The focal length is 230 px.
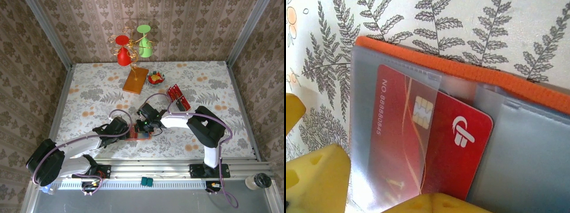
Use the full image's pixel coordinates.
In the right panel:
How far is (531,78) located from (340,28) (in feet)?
0.328

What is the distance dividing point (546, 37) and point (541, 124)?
2.5cm

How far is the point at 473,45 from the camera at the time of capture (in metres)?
0.081

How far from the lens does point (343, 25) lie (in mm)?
122

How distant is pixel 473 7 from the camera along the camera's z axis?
3.07 inches

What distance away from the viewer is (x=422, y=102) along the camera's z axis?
0.087 meters

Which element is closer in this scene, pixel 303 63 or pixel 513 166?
pixel 513 166

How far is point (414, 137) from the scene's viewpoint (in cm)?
9.3

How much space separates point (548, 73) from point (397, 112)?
0.189 feet

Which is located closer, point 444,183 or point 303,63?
point 444,183

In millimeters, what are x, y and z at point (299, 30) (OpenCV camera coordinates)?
(-83, -49, 151)

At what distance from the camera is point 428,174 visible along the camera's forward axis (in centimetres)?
9.3

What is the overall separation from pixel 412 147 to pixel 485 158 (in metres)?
0.032

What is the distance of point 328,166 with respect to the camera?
0.321ft

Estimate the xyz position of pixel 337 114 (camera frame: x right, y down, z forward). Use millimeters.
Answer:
(-57, 5, 146)

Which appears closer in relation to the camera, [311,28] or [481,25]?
[481,25]

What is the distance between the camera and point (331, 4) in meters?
0.125
